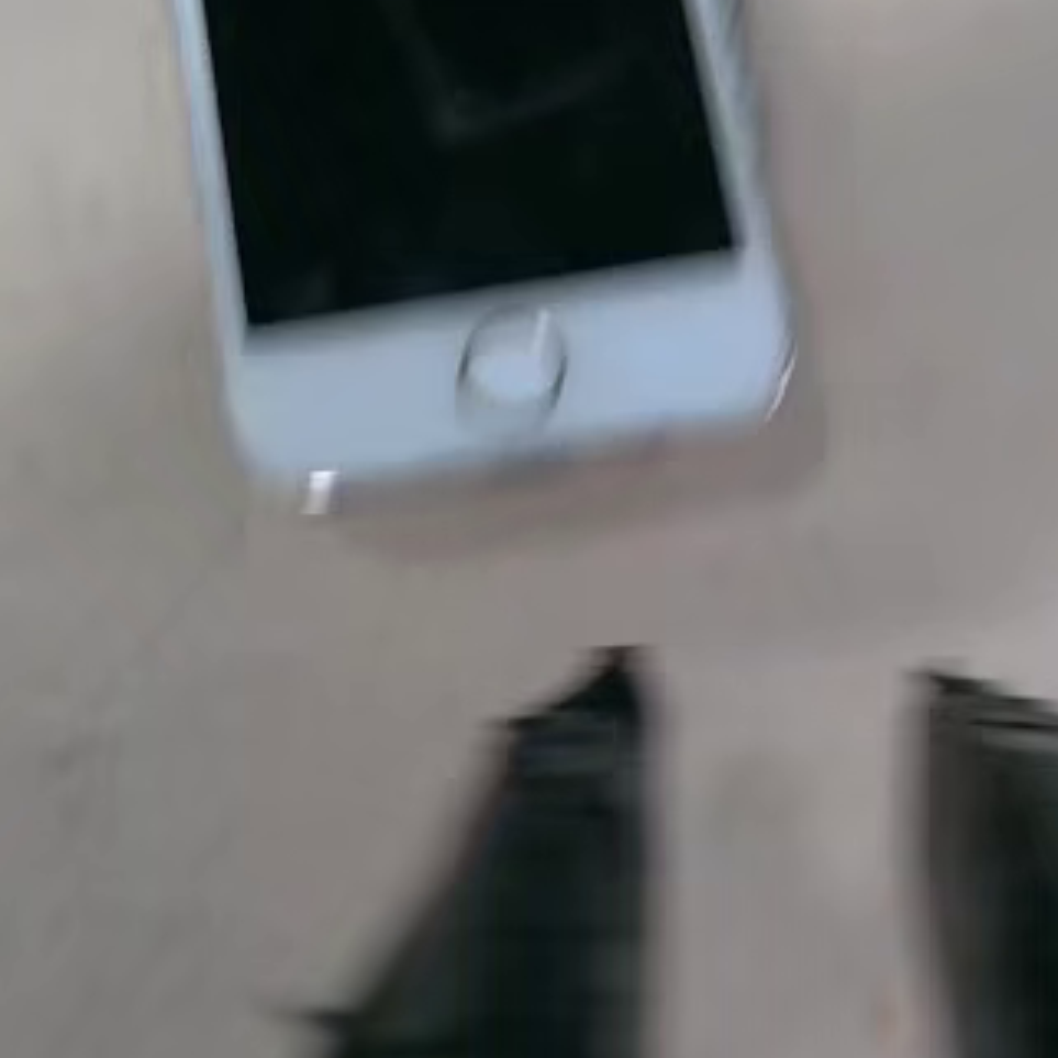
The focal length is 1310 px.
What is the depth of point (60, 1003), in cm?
14.2
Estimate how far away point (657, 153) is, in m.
0.13
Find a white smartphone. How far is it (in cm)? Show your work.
Location: (479, 126)
Edges: (198, 168), (750, 92)
Apparent size = √((750 − 198)² + (168 − 92)²) = 557 px
True size ≈ 5.9 cm
Distance from the camera = focal length × true size / apparent size = 1310 × 5.9 / 557 = 13.9 cm
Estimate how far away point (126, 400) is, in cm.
14.5
